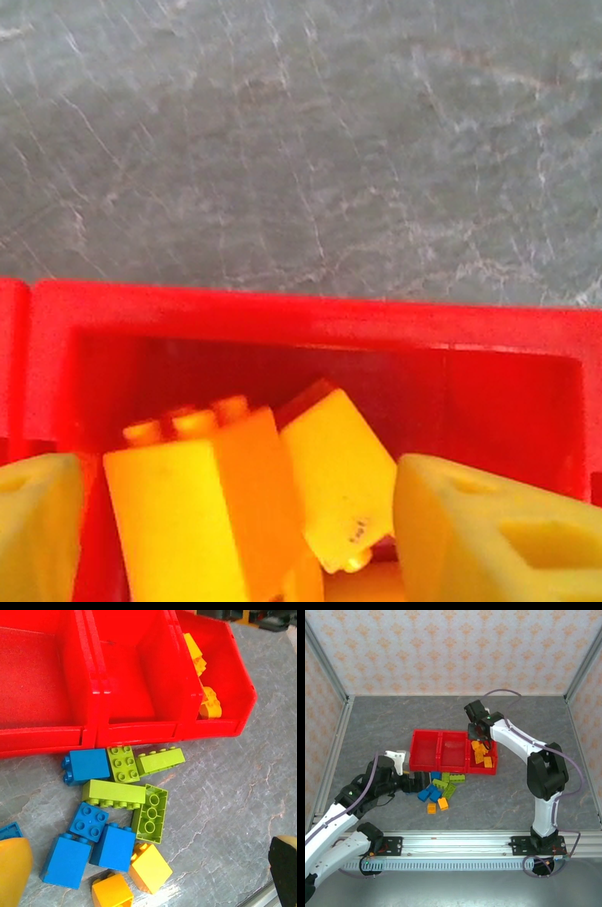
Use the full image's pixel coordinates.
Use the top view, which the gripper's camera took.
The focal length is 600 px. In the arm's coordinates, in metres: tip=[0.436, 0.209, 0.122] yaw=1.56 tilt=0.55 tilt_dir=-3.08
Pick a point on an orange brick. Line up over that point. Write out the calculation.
Orange brick: pixel (203, 510)
Spot straight below the gripper: (249, 428)
Gap right in the image ≈ -0.010 m
Gap up in the image ≈ -0.015 m
Image right, in the arm's axes = (cos(yaw), sin(yaw)) = (cos(1.56), sin(1.56)) = (0.011, 1.000)
Image up, in the arm's axes = (-sin(yaw), cos(yaw)) = (-1.000, 0.011)
Move = gap right · image right + gap up · image up = -0.010 · (0.011, 1.000) + (-0.015) · (-1.000, 0.011) = (0.015, -0.010) m
Target = tip + move = (0.436, 0.209) + (0.015, -0.010) = (0.451, 0.199) m
Length of the move = √(0.015² + (-0.010)²) = 0.018 m
Lined up before moving (within 0.02 m)? 0.018 < 0.02, so yes
